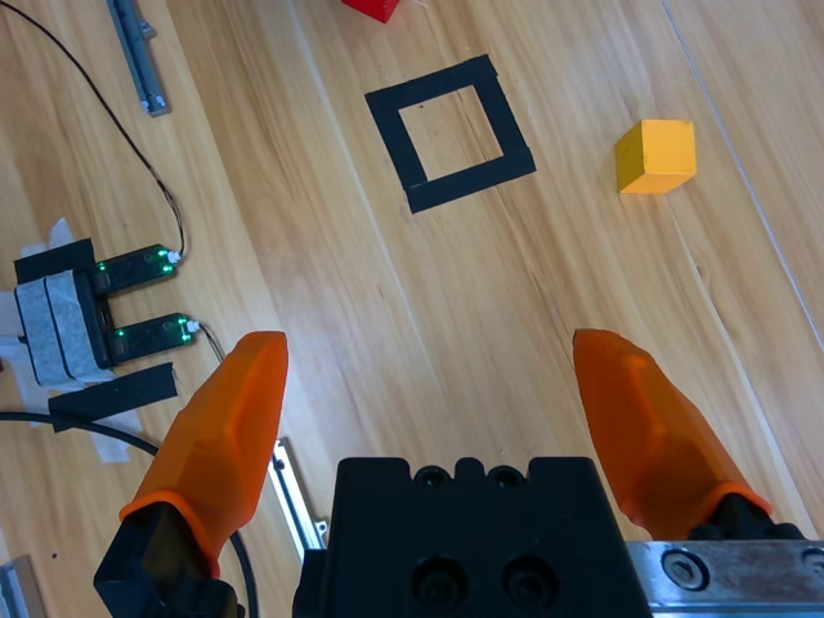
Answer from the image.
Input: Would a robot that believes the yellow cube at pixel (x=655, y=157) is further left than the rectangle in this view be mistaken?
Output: yes
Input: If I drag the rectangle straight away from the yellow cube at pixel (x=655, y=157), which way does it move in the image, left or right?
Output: left
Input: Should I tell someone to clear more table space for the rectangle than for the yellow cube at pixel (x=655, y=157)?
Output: yes
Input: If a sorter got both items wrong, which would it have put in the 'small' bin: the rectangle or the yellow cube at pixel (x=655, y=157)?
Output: the rectangle
